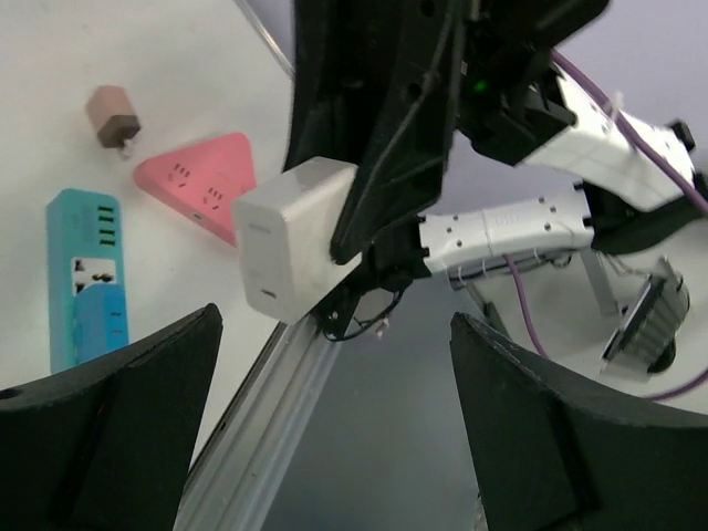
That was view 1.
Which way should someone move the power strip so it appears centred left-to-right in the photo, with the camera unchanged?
Right
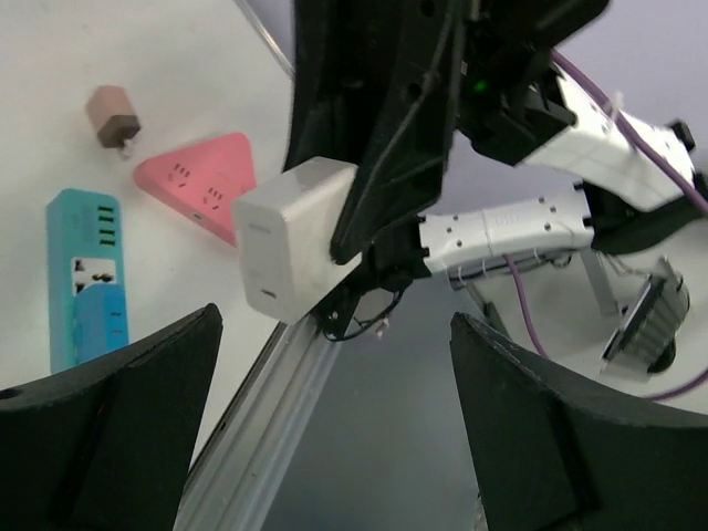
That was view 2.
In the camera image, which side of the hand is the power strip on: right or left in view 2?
Left
